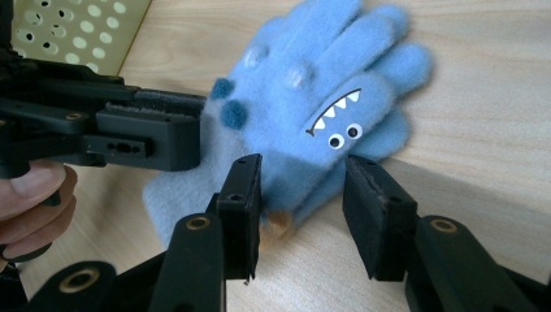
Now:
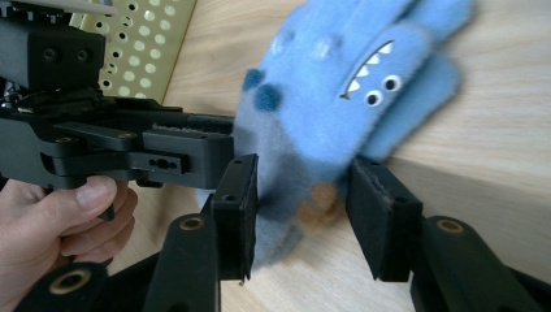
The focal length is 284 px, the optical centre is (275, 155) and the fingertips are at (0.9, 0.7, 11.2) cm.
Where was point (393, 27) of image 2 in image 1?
[362, 75]
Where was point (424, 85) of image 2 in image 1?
[380, 134]
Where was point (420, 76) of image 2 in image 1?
[379, 127]
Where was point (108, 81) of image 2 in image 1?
[50, 43]
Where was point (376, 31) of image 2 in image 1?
[347, 74]
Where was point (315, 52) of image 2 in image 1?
[288, 79]
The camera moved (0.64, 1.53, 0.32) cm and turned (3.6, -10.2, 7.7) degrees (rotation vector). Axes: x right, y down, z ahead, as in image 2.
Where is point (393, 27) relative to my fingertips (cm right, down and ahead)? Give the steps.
Same point in image 1: (362, 75)
Lens distortion: small
With the camera's turn undone = (362, 75) rotated by (-3.6, 10.2, -7.7) degrees = (408, 74)
Shift in y = 74 - 27 = 47 px
Pixels from centre = 74 - 155 = -81 px
Depth = (focal length * move down - pixels from centre * move ahead) / shift = (284 * 1.53 - (-81) * 0.32) / 47 = (434.52 - (-25.92)) / 47 = 460.44 / 47 = 9.8 cm
Right of the camera = (x - centre x) * depth / focal length = (393 - 275) * 9.8 / 284 = 4.1 cm
Down from the camera = (y - centre y) * depth / focal length = (27 - 155) * 9.8 / 284 = -4.4 cm
From the fingertips = (right, down, depth) - fingertips = (4.1, -4.4, 9.8) - (0.9, 0.7, 11.2) = (3.2, -5.1, -1.4) cm
Between the fingers? no
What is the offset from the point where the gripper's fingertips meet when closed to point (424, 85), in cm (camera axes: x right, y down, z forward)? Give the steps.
Same point in image 1: (380, 134)
Lens distortion: small
With the camera's turn undone = (380, 134) rotated by (-3.6, 10.2, -7.7) degrees = (438, 132)
Shift in y = 132 - 85 = 47 px
Pixels from centre = 132 - 155 = -23 px
Depth = (focal length * move down - pixels from centre * move ahead) / shift = (284 * 1.53 - (-23) * 0.32) / 47 = (434.52 - (-7.36)) / 47 = 441.88 / 47 = 9.4 cm
Right of the camera = (x - centre x) * depth / focal length = (424 - 275) * 9.4 / 284 = 4.9 cm
Down from the camera = (y - centre y) * depth / focal length = (85 - 155) * 9.4 / 284 = -2.3 cm
From the fingertips = (right, down, depth) - fingertips = (4.9, -2.3, 9.4) - (0.9, 0.7, 11.2) = (4.0, -3.0, -1.8) cm
Between the fingers? no
